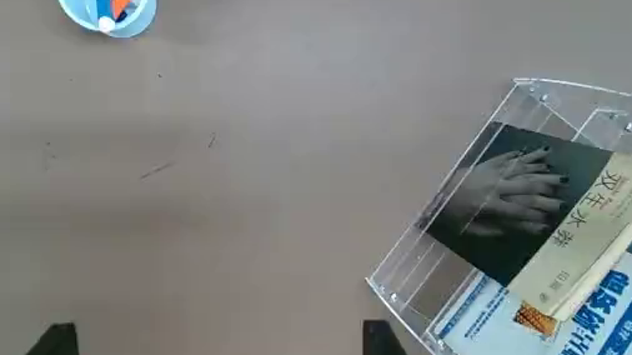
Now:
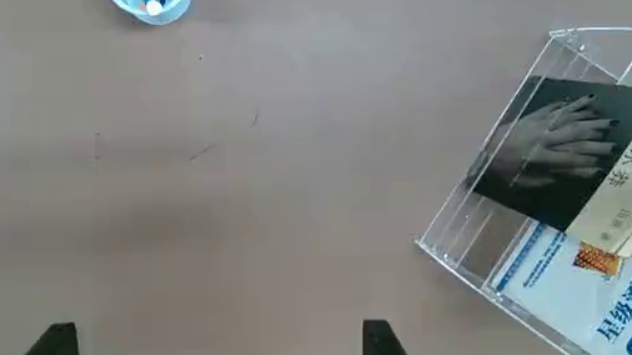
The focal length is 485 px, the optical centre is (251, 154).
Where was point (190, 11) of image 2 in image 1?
[152, 27]
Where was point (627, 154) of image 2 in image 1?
[573, 214]
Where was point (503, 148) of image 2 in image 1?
[459, 192]
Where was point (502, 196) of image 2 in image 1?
[453, 242]
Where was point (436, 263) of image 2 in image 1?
[382, 303]
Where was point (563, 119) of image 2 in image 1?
[518, 169]
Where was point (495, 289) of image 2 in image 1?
[437, 336]
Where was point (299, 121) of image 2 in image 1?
[255, 148]
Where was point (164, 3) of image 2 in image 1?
[122, 18]
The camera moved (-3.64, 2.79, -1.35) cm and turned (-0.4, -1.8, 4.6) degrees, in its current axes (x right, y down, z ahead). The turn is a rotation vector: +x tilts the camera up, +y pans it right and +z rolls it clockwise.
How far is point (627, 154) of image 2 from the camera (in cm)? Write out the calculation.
In image 1: (573, 214)
Lens distortion: small
With the camera's turn undone = (573, 214) rotated by (0.4, 1.8, -4.6) degrees = (599, 185)
Parallax in y = 185 - 154 = 31 px
Pixels from centre = 185 - 154 = 31 px
Depth = (focal length * move down - pixels from centre * move ahead) / parallax = (485 * 2.79 - 31 * (-1.35)) / 31 = (1353.15 - (-41.85)) / 31 = 1395 / 31 = 45.0 cm
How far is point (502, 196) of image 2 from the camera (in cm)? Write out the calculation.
In image 1: (453, 242)
Lens distortion: small
With the camera's turn undone = (453, 242) rotated by (0.4, 1.8, -4.6) degrees = (477, 222)
Parallax in y = 222 - 196 = 26 px
Pixels from centre = 222 - 154 = 68 px
Depth = (focal length * move down - pixels from centre * move ahead) / parallax = (485 * 2.79 - 68 * (-1.35)) / 26 = (1353.15 - (-91.8)) / 26 = 1444.95 / 26 = 55.6 cm
